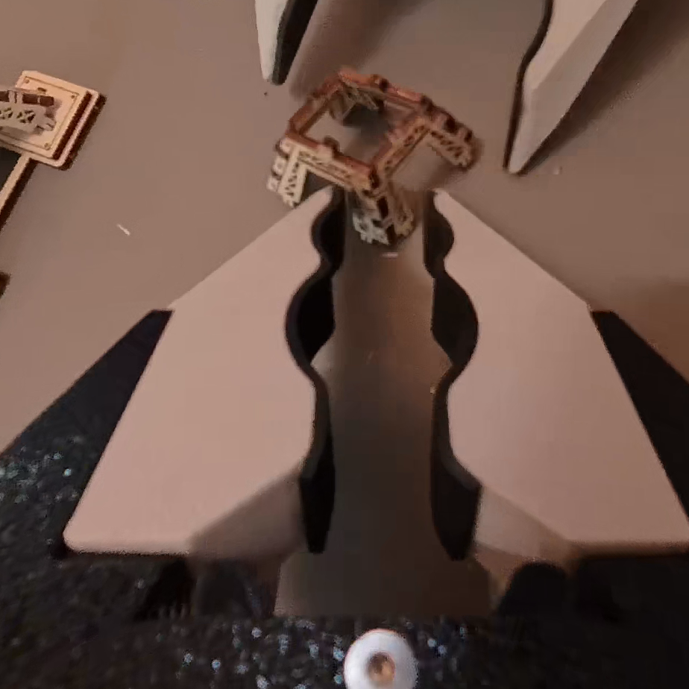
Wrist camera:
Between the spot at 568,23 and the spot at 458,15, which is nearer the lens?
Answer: spot at 568,23
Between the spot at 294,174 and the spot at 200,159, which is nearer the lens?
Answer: spot at 294,174
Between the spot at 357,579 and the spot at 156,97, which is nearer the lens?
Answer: spot at 357,579
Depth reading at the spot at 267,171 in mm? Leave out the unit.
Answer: 162
